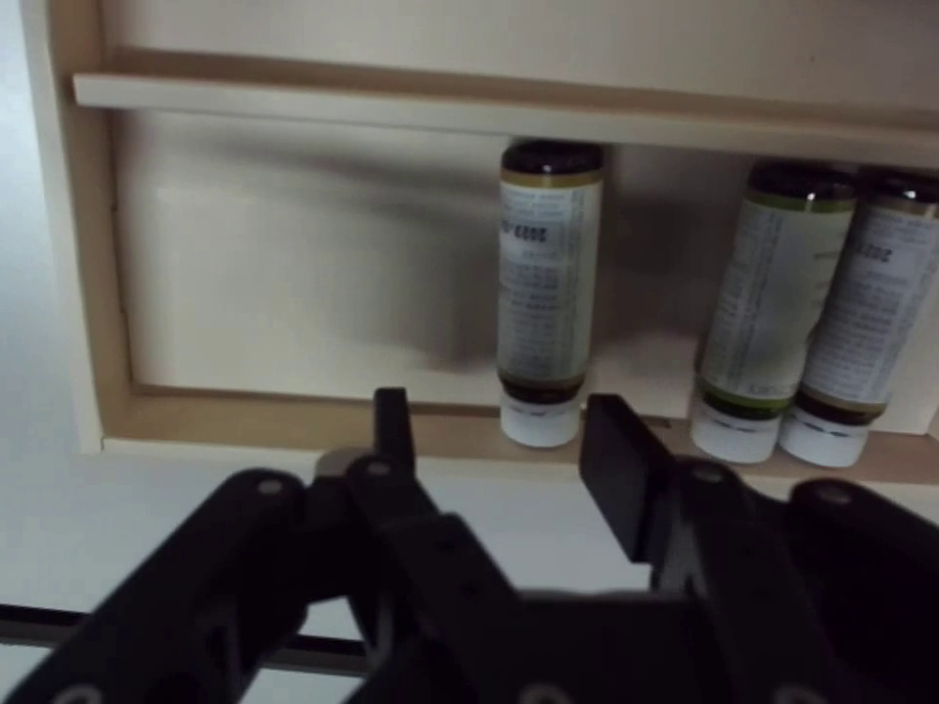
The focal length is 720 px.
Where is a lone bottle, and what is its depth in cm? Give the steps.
Pixel: (552, 275)
Edge pixels: (530, 447), (555, 141)
Span in pixels = √((555 - 530)² + (447 - 141)²) = 307 px
Physical span ≈ 8.1 cm
Distance from the camera = focal length × physical span / span in pixels = 720 × 8.1 / 307 = 19.0 cm
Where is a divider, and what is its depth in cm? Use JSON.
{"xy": [425, 110], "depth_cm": 15.9}
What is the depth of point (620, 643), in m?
0.088
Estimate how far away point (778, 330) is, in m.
0.178
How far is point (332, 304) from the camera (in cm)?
19.9
